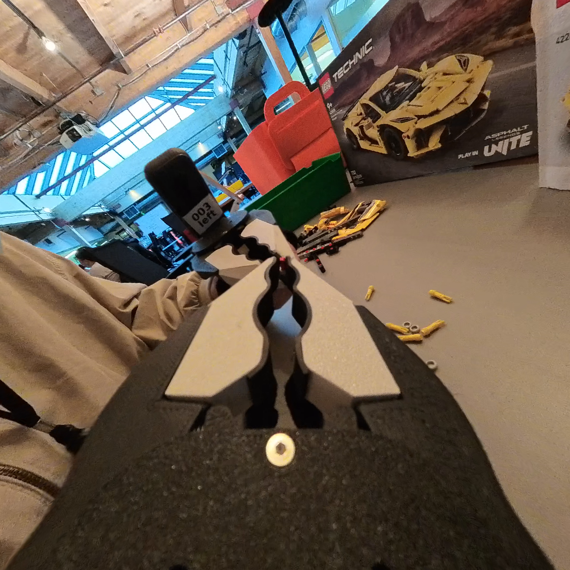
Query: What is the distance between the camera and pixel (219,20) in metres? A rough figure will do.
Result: 4.0
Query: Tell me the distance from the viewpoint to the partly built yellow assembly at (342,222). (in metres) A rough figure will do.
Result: 0.5
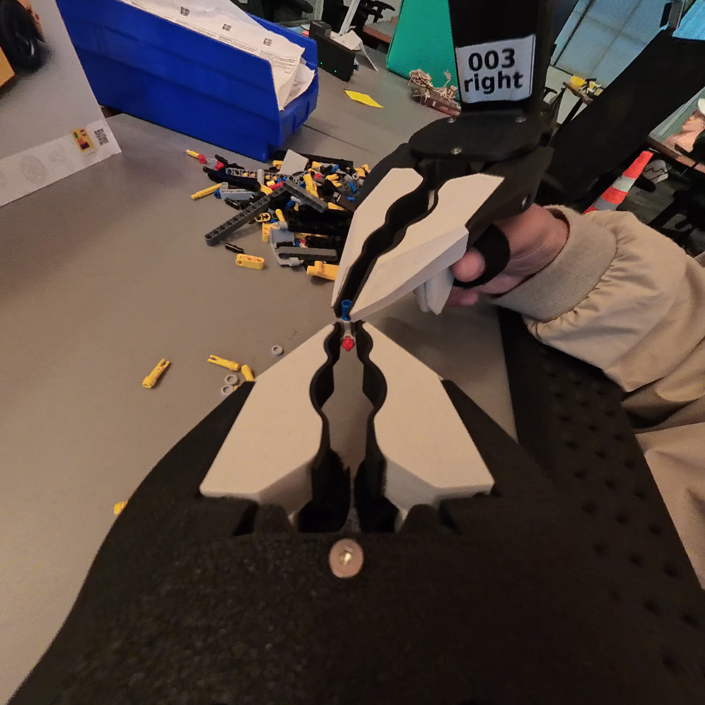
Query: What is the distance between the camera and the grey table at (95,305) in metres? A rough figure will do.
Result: 0.2
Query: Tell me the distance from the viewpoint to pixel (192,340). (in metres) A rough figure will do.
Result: 0.2
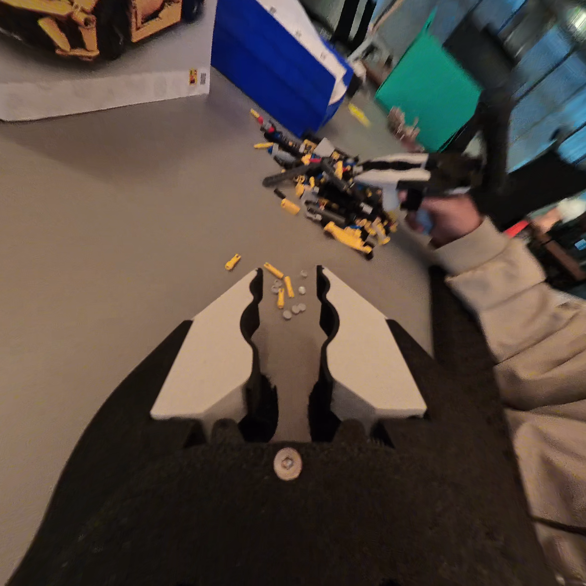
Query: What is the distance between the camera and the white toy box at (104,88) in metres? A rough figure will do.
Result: 0.2
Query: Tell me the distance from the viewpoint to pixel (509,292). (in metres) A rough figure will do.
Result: 0.4
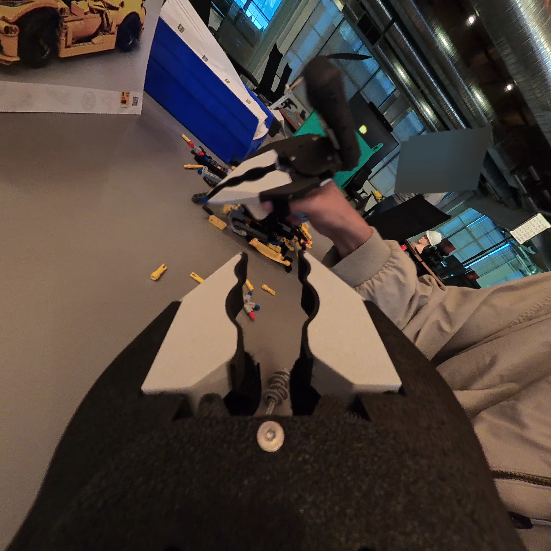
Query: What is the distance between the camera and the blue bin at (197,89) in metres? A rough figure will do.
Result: 0.4
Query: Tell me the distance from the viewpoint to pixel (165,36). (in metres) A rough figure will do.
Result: 0.3
